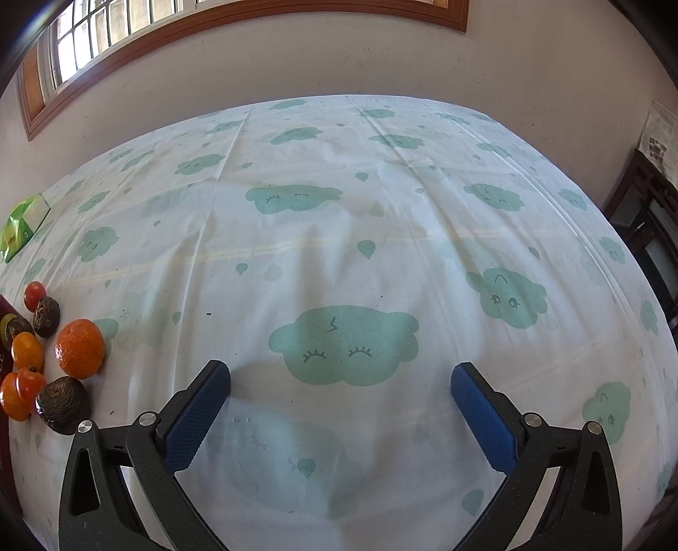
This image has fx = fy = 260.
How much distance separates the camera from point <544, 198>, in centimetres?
21.8 cm.
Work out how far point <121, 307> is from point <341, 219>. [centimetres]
16.6 cm.
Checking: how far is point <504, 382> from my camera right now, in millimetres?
107 mm.
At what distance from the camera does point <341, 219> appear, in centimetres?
17.4 cm.
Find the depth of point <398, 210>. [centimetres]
18.2 cm.
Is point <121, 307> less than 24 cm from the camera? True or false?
True.
